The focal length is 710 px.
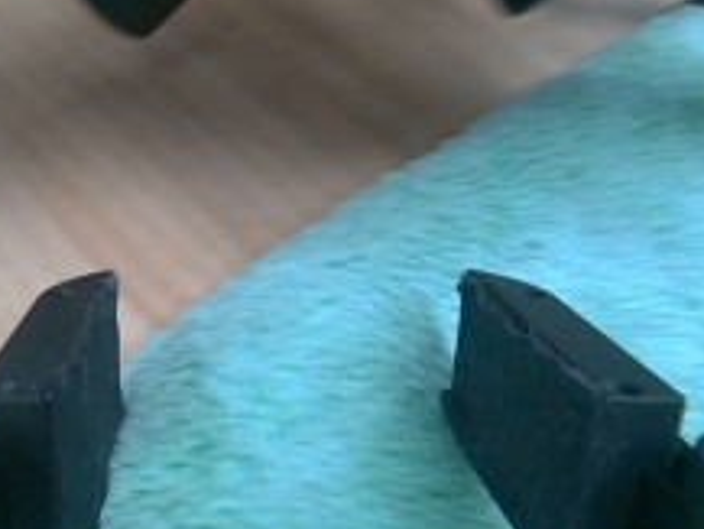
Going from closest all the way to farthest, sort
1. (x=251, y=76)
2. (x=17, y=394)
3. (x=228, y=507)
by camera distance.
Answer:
(x=17, y=394) < (x=228, y=507) < (x=251, y=76)

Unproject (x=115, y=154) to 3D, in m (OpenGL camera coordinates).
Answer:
(-0.051, 0.024, -0.146)

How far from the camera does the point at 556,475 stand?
3.10 inches

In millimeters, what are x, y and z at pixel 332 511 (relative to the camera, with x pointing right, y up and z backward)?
(-3, -31, -89)

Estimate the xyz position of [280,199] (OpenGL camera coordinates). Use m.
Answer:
(-0.015, 0.013, -0.144)

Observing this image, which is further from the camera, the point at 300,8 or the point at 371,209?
the point at 300,8

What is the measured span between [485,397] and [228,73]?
0.104 metres

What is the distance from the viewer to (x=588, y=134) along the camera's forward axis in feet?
0.478

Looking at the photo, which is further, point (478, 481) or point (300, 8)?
point (300, 8)

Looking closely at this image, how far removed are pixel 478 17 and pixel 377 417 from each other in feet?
0.401

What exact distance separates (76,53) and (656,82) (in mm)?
129

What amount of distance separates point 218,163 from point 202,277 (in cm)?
2.9

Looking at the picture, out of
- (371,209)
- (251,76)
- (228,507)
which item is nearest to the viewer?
(228,507)

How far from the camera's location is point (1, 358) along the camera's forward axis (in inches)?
2.77

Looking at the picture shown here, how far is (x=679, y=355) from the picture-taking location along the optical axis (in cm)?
11.0

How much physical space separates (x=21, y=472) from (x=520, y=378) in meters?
0.056

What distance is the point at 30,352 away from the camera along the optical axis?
72mm

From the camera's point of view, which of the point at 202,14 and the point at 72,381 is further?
the point at 202,14

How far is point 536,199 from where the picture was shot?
5.22 inches

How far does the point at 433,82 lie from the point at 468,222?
54 mm

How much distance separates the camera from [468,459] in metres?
0.096

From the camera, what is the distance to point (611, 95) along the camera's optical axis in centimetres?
15.3

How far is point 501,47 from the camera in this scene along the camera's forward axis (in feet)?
0.585
